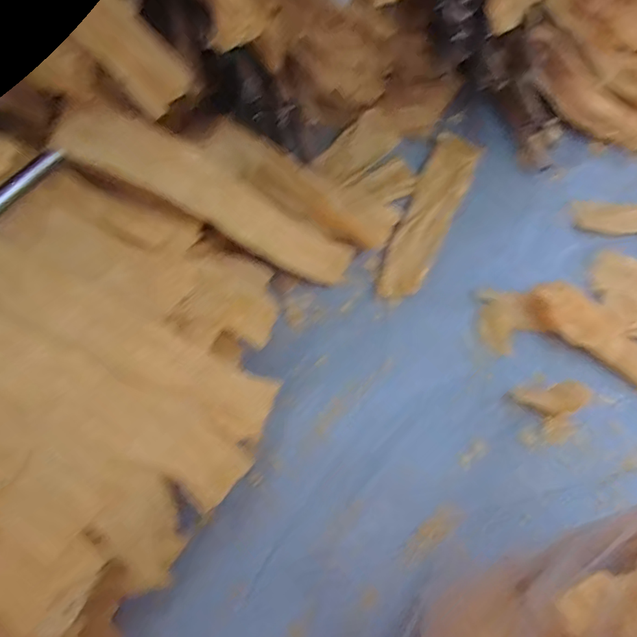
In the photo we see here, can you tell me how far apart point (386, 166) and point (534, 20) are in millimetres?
290

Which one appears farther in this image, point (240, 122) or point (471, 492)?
point (240, 122)

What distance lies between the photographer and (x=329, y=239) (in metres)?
0.72

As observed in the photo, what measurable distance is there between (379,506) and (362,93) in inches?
25.44

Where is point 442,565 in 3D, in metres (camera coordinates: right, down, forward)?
(0.138, 0.276, 0.555)

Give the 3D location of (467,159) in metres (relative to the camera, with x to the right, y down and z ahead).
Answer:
(0.246, -0.262, 0.821)

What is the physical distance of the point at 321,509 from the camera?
0.59 meters

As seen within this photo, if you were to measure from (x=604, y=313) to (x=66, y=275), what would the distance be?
0.67m

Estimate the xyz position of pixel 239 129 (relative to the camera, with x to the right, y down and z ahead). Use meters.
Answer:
(-0.111, -0.265, 0.698)

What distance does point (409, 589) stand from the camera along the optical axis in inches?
21.55

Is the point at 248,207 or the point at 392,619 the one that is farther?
the point at 248,207

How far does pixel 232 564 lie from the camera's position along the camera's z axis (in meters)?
0.55

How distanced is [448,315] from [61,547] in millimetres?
517

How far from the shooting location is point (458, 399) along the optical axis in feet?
2.14

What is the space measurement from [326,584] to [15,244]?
0.48 meters

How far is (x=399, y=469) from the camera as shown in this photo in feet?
2.01

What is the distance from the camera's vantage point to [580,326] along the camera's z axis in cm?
66.9

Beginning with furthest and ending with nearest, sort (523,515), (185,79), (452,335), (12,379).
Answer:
1. (452,335)
2. (523,515)
3. (185,79)
4. (12,379)

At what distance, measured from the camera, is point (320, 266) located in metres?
0.70

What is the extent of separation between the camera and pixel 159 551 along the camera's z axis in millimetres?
460

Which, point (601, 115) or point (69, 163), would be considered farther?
point (601, 115)

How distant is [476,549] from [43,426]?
46.6cm

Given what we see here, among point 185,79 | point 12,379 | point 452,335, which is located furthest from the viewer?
point 452,335
